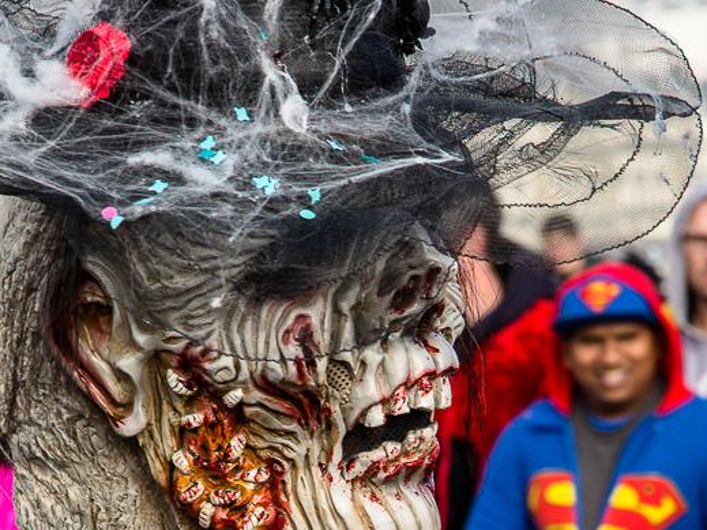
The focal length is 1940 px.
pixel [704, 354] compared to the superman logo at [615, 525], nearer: superman logo at [615, 525]
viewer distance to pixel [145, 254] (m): 1.34
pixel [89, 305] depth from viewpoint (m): 1.42
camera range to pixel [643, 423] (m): 3.02
